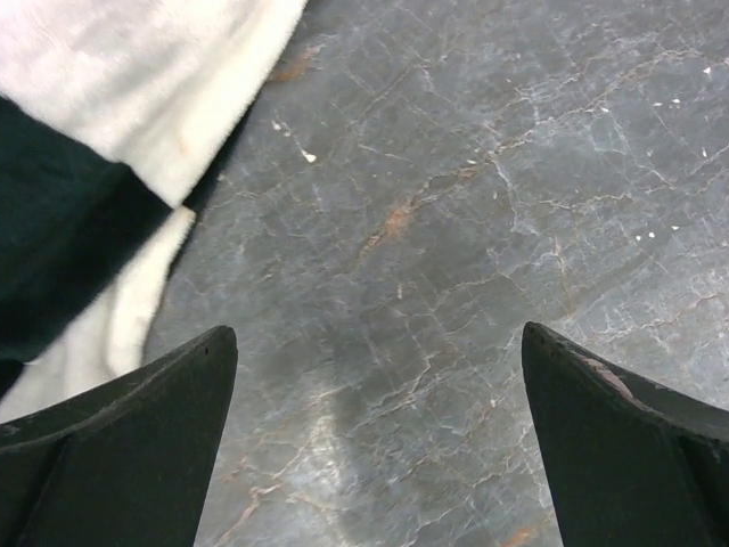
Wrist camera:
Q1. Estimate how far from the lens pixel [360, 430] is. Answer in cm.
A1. 24.1 centimeters.

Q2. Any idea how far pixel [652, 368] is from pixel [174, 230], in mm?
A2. 248 millimeters.

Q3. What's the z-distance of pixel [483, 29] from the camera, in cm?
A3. 26.8 centimeters.

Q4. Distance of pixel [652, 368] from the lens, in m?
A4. 0.242 meters.

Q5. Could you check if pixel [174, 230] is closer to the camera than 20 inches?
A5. Yes.

